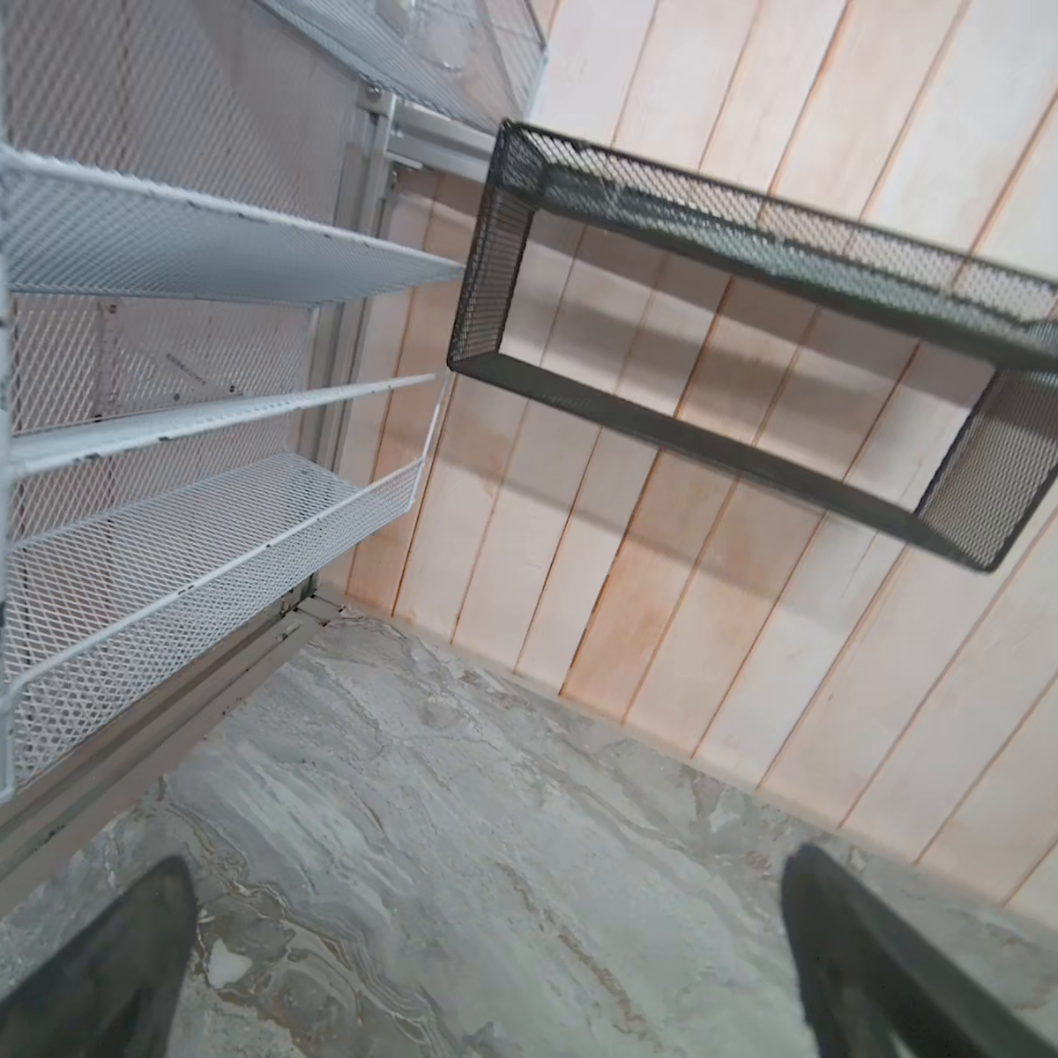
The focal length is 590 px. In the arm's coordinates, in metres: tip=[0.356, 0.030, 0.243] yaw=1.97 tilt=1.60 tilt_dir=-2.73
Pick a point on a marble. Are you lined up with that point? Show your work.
Marble: at (479, 883)
Spot straight below the gripper: below the image
Gap right in the image: about 0.056 m
Gap up in the image: about 0.174 m
Image right, in the arm's axes = (cos(yaw), sin(yaw)) = (cos(1.97), sin(1.97)) = (-0.389, 0.921)
Image up, in the arm's axes = (-sin(yaw), cos(yaw)) = (-0.921, -0.389)
Move = gap right * image right + gap up * image up = 0.056 * (-0.389, 0.921) + 0.174 * (-0.921, -0.389) = (-0.182, -0.016) m
Goal = tip + move = (0.356, 0.030) + (-0.182, -0.016) = (0.174, 0.014) m
Length of the move = sqrt((-0.182)^2 + (-0.016)^2) = 0.183 m
Lined up (within 0.02 m)? 0.183 >= 0.02, so no
